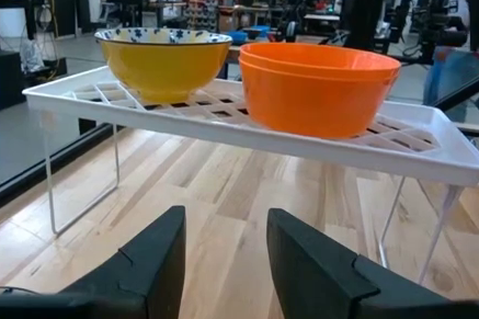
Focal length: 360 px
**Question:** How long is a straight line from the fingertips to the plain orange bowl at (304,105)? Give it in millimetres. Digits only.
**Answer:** 158

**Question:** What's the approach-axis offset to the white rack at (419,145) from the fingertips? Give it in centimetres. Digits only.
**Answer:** 15.5

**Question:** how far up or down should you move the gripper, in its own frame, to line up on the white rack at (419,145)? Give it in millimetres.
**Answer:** down: 20

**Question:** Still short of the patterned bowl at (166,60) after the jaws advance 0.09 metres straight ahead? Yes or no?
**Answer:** Yes

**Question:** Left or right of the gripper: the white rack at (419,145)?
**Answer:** right

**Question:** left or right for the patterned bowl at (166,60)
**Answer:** left

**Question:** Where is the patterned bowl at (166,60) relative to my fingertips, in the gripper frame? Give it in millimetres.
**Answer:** left: 38 / up: 37 / forward: 191

